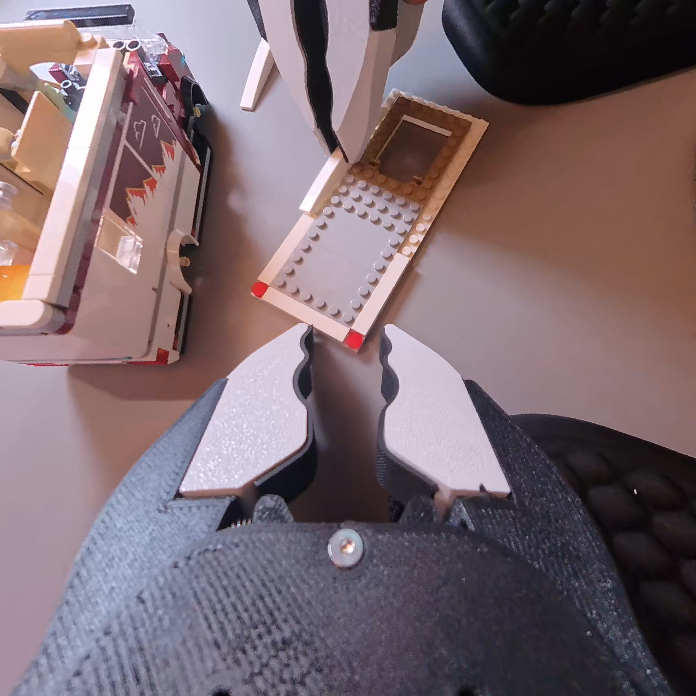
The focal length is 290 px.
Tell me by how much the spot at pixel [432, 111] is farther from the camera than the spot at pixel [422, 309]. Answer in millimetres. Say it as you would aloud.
twenty-eight millimetres
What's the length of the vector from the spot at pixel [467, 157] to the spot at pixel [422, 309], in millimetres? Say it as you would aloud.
ninety-six millimetres
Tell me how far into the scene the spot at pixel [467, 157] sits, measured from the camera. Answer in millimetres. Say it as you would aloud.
one hundred sixty-nine millimetres
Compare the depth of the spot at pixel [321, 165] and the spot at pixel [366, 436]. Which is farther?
the spot at pixel [321, 165]
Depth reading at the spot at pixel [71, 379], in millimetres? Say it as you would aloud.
one hundred fifty millimetres
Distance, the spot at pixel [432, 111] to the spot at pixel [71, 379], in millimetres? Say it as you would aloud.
two hundred fifty-three millimetres
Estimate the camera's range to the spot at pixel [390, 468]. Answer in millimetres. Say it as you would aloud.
seventy-two millimetres
